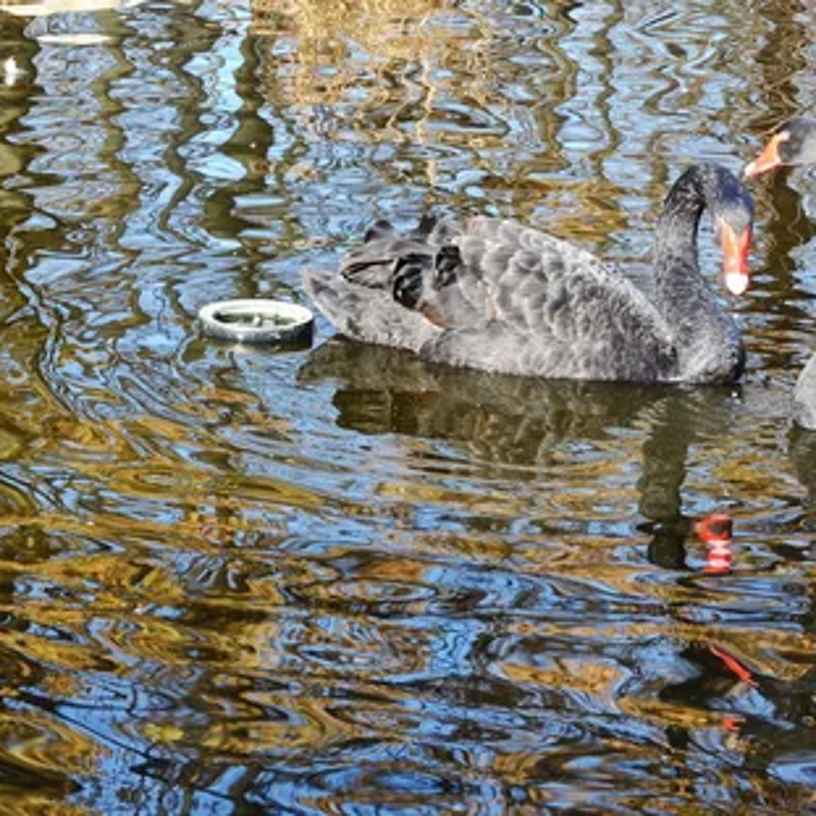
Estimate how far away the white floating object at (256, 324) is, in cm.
774.2
